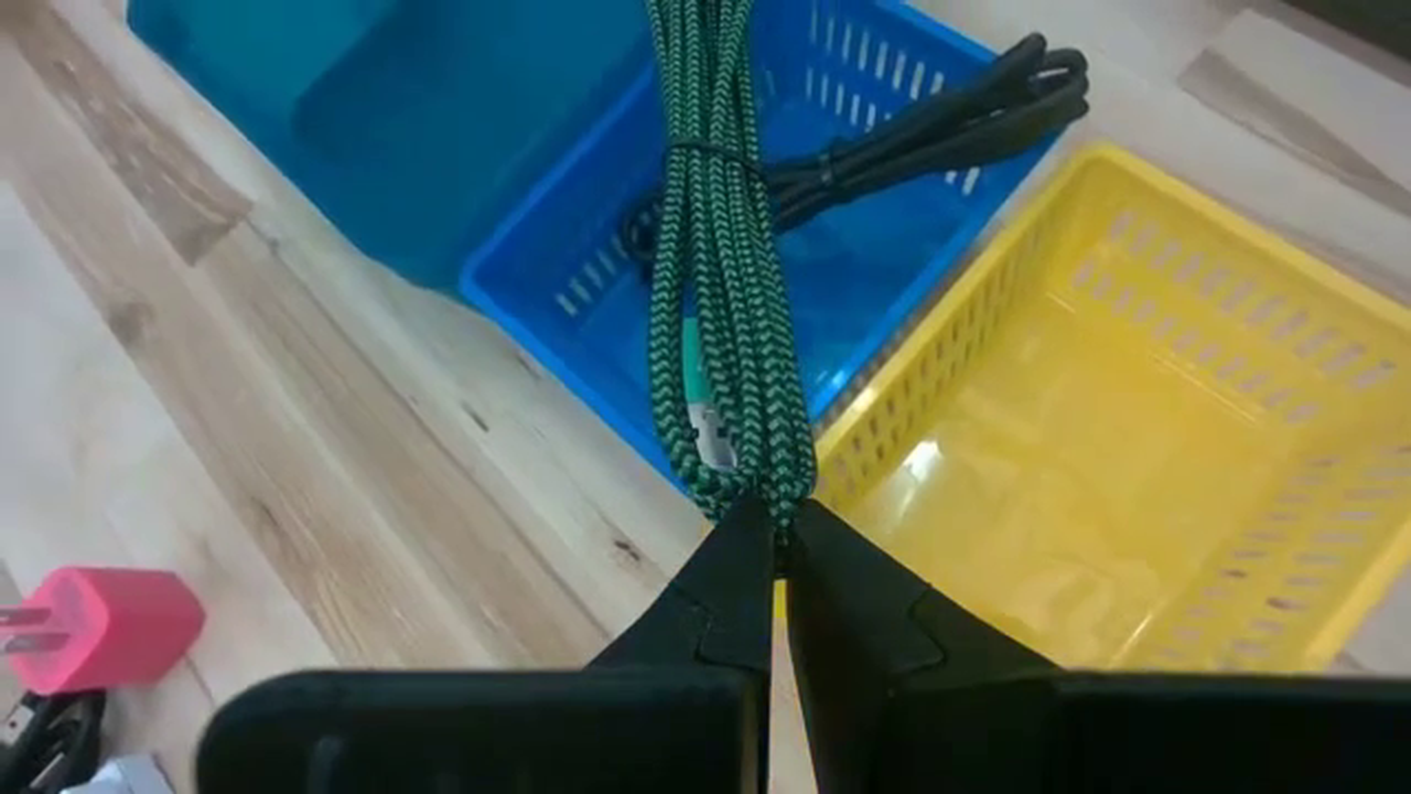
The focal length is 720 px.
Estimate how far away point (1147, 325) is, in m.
0.222
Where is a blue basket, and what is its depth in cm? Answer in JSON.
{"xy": [854, 56], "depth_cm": 23.8}
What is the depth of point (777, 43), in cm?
25.9
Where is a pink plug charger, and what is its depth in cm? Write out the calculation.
Pixel: (100, 631)
Opposite edges: (102, 570), (102, 689)
Size in pixels = 689 - 570 = 119 px
Actual size ≈ 4.1 cm
Depth = focal length × actual size / size in pixels = 720 × 4.1 / 119 = 24.8 cm
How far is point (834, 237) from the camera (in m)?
0.261
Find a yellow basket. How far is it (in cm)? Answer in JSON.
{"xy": [1118, 444], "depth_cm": 22.4}
